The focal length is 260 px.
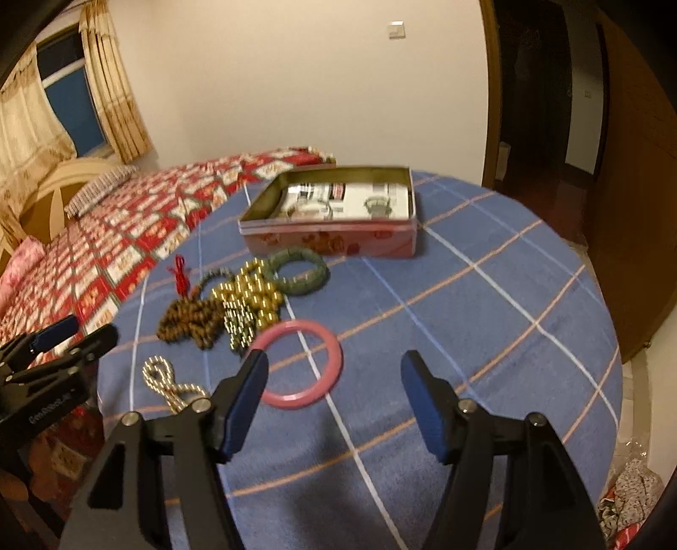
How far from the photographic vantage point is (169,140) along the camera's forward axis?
1.77 meters

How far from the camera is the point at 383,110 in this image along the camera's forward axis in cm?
113.7

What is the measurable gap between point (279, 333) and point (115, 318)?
0.825ft

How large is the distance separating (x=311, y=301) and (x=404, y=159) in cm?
137.5

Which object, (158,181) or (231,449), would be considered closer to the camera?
(231,449)

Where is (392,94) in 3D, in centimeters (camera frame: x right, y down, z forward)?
(32.4, -101.0, 104.5)

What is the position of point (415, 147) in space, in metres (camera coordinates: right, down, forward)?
(0.466, -0.776, 1.222)

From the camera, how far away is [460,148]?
1096 mm

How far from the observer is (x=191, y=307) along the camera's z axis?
0.771 ft

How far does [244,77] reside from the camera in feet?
4.12

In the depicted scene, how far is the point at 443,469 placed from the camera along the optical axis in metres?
0.12

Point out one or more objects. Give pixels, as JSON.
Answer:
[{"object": "bangle", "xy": [296, 364]}]

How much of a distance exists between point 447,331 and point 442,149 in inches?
52.65

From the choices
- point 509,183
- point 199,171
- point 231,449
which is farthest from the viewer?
point 509,183

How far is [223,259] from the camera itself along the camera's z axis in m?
0.32

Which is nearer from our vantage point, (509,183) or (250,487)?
(250,487)

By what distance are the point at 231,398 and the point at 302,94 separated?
5.530ft

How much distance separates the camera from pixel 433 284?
233 mm
